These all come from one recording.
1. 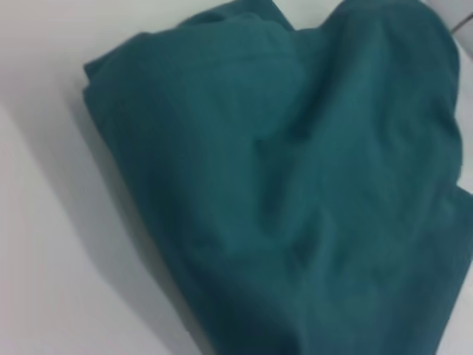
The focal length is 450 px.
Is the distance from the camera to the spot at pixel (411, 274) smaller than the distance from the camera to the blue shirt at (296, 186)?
No
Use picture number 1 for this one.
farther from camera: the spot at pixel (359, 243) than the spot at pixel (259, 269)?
Yes
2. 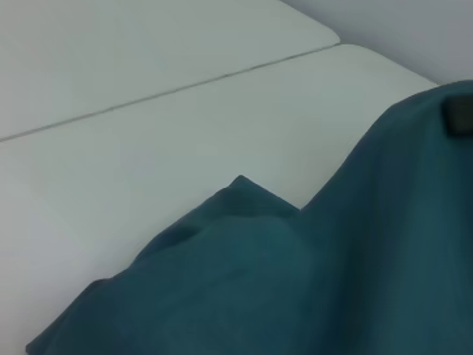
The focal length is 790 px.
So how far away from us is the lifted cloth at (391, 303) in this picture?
About 32.3 centimetres
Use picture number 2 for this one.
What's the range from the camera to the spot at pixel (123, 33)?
About 61.0 centimetres
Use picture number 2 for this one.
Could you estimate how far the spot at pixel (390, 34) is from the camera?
About 77.5 centimetres
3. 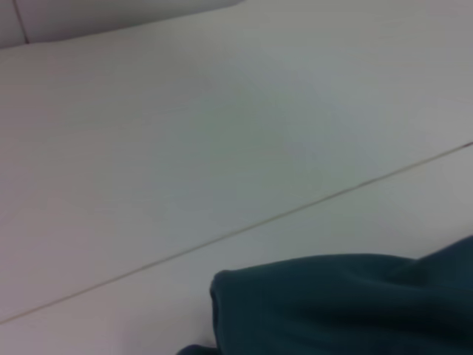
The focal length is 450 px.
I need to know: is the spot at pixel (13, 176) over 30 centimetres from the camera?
Yes
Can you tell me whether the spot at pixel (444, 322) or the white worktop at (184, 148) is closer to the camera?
The spot at pixel (444, 322)
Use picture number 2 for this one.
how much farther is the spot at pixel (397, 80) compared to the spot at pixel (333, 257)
About 37.6 centimetres
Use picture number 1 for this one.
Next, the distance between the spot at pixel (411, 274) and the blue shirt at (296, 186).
About 11.1 centimetres
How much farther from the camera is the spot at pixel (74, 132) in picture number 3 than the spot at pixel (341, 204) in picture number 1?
19.7 centimetres
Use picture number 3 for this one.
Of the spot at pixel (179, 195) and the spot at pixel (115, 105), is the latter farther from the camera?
Yes
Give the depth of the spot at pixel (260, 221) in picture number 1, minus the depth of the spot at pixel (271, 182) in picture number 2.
-26.6 centimetres
